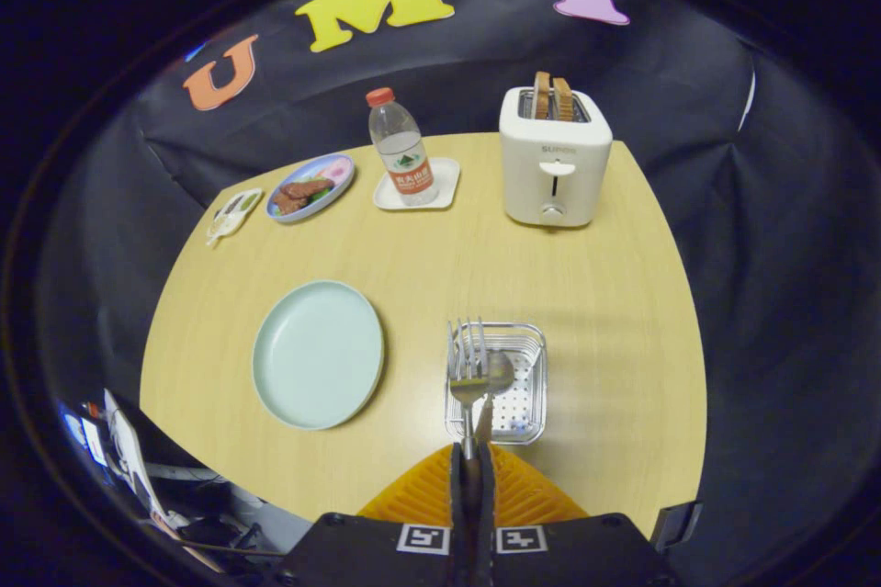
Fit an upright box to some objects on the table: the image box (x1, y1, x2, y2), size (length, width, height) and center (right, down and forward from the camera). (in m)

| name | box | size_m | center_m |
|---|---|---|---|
| light green plate | [253, 280, 384, 430] | [0.218, 0.211, 0.015] | [-0.176, 0.081, 0.361] |

